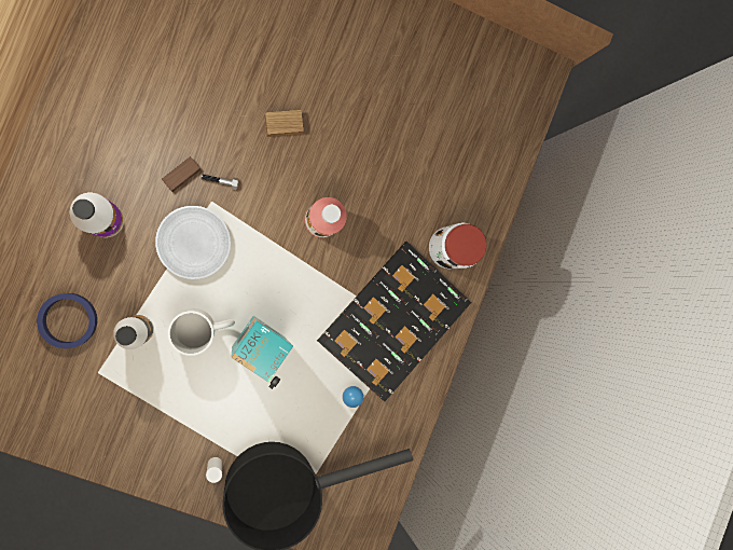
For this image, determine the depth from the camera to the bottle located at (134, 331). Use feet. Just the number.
3.6
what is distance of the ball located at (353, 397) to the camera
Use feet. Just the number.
4.2
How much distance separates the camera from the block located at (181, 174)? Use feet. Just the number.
4.1
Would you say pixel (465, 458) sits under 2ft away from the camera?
no
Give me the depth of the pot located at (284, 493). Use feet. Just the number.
4.2
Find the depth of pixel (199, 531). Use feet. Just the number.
6.3
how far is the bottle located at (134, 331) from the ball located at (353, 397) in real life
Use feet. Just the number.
1.3
